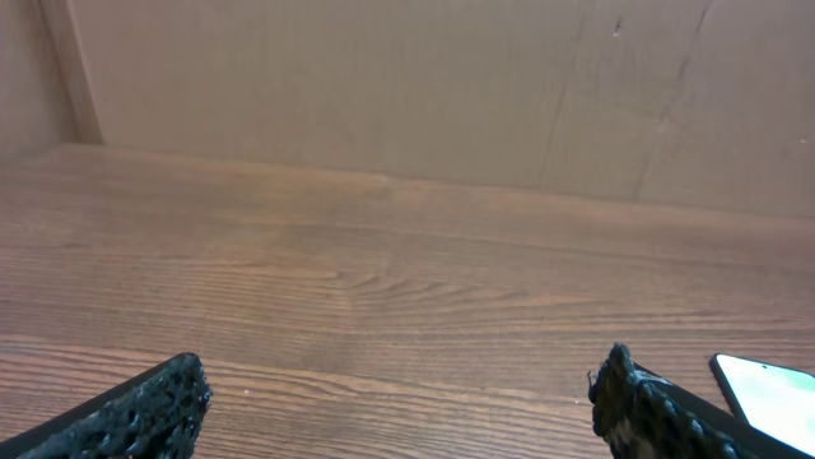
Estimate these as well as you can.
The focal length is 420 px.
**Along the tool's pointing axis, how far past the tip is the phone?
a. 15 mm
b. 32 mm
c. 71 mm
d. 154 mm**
d

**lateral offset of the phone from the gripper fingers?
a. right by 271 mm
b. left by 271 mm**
a

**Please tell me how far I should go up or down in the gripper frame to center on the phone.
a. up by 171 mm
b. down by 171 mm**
b

